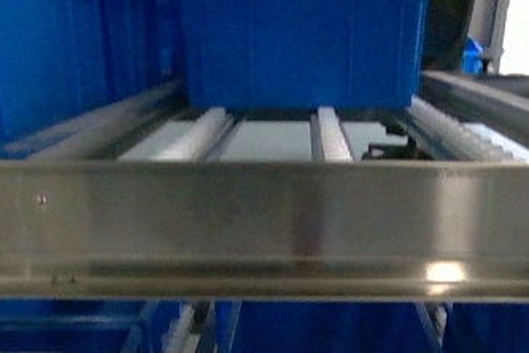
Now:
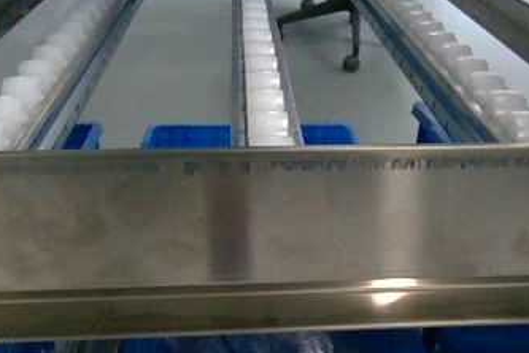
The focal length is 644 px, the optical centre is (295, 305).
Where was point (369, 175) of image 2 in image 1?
[410, 179]
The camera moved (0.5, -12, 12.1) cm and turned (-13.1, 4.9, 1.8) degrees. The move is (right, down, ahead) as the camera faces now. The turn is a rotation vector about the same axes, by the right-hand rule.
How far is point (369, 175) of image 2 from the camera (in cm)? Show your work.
Match in image 1: (410, 179)
Lens distortion: small
Without the rotation = (410, 179) rotated by (13.1, -4.9, -1.8) degrees = (354, 15)
Disparity in y = 15 − 175 = -160 px
Pixels from centre = 15 − 305 = -290 px
Depth = (focal length × move down − pixels from centre × move ahead) ÷ disparity = (644 × (-12) − (-290) × 12.1) ÷ (-160) = (-7728 − (-3509)) ÷ (-160) = -4219 ÷ (-160) = 26.4 cm
